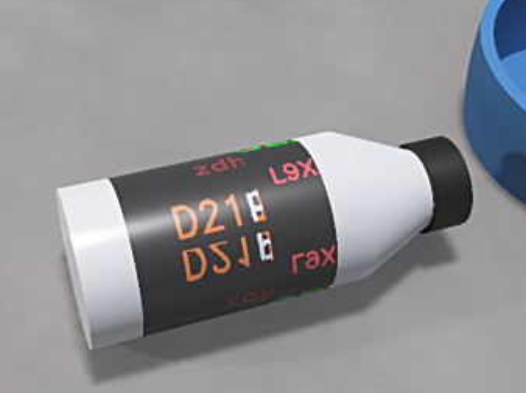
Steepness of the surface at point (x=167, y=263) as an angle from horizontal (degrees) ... 44
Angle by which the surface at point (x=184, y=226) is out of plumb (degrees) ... 68
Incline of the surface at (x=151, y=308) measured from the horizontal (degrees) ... 75
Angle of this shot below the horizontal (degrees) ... 52
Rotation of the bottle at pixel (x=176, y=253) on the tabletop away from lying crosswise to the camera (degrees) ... 19
